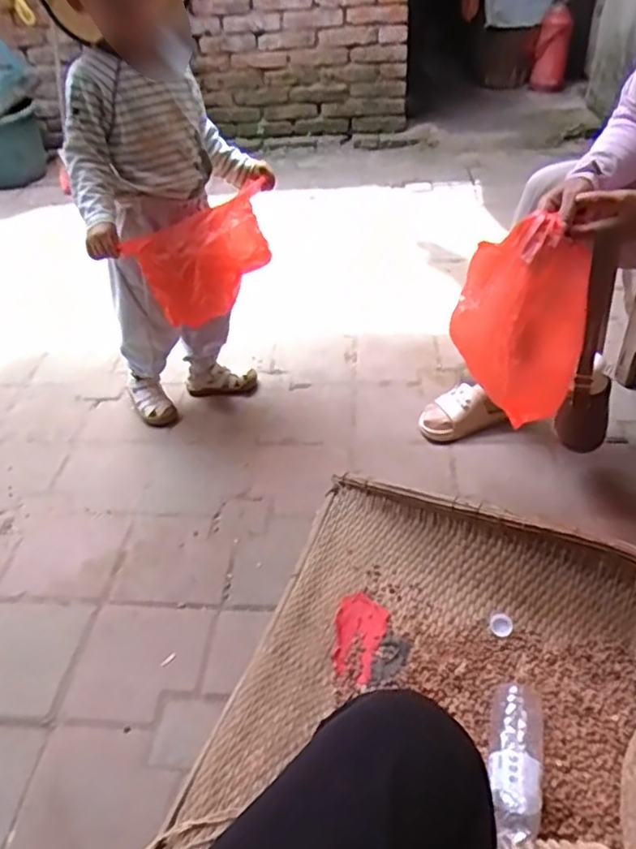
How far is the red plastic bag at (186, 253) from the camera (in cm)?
124.3
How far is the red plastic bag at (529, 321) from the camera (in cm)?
95.9
